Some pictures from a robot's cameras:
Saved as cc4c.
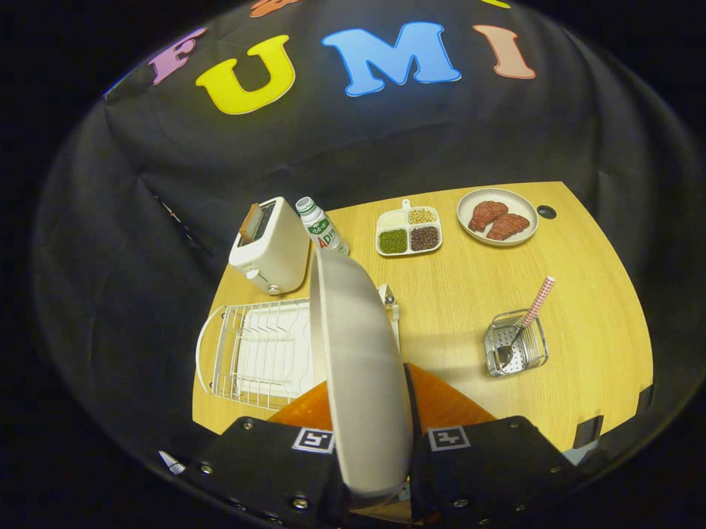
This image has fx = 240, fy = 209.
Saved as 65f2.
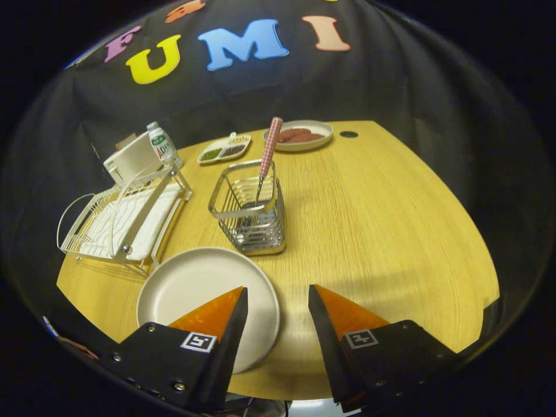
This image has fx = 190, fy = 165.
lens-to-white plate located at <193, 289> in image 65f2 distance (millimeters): 226
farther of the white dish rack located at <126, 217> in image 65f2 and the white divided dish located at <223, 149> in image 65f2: white divided dish
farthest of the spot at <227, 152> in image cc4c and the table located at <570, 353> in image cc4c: spot at <227, 152> in image cc4c
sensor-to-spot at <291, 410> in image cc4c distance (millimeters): 84
